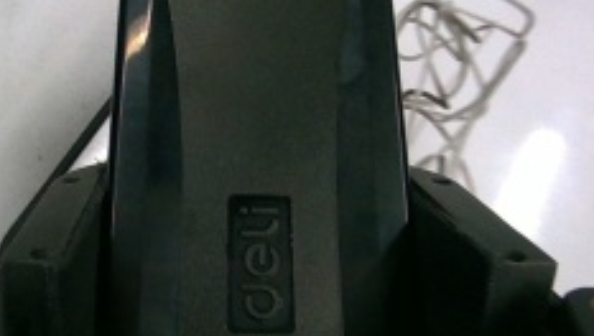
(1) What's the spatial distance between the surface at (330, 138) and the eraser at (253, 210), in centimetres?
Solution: 1.5 cm
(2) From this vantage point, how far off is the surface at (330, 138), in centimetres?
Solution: 8.3 cm
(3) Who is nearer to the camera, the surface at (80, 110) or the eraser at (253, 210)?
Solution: The eraser at (253, 210)
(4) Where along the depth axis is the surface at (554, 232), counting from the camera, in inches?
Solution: 6.6 in
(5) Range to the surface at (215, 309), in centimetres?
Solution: 7.5 cm
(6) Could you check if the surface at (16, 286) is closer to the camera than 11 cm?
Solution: Yes
